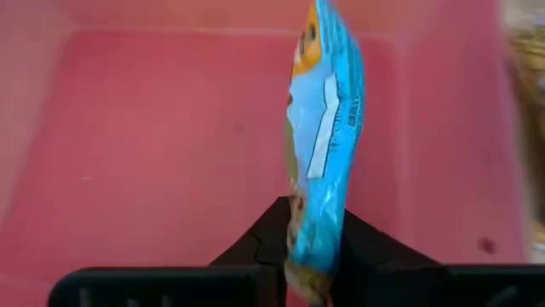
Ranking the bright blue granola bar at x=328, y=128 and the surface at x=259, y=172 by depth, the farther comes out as the surface at x=259, y=172.
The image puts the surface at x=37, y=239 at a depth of 14.6 cm.
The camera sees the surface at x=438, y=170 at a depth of 13.5 cm.
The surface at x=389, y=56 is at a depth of 16.0 cm.
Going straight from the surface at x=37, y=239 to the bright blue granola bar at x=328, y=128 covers 16.7 cm.
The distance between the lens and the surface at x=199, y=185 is 14.8 cm.
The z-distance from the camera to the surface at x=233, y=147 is 15.2 cm.
